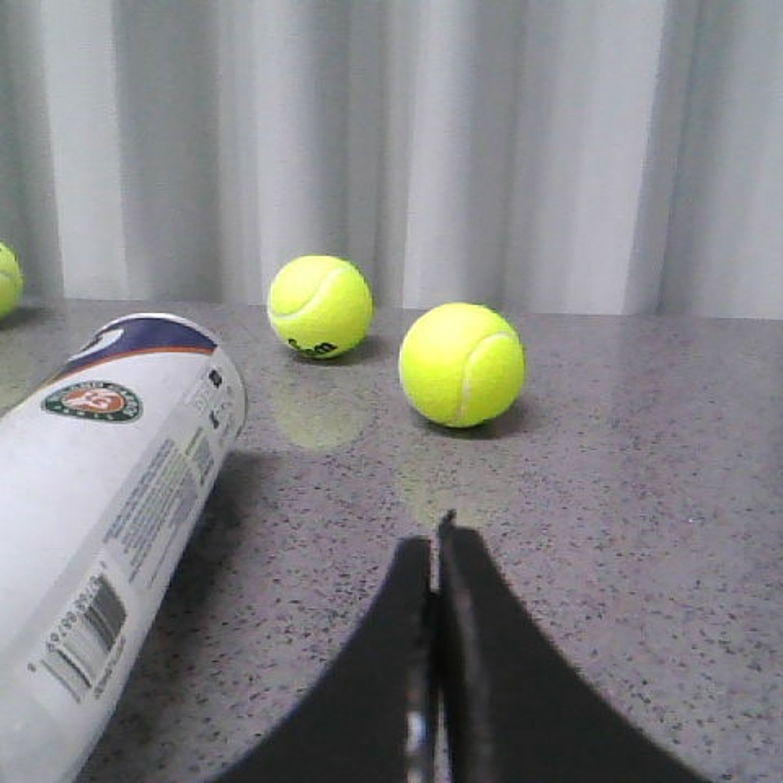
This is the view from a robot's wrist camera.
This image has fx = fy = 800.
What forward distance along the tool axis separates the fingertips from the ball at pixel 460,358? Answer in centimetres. about 28.2 cm
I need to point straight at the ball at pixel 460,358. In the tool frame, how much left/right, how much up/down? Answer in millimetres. right: 13 mm, down: 63 mm
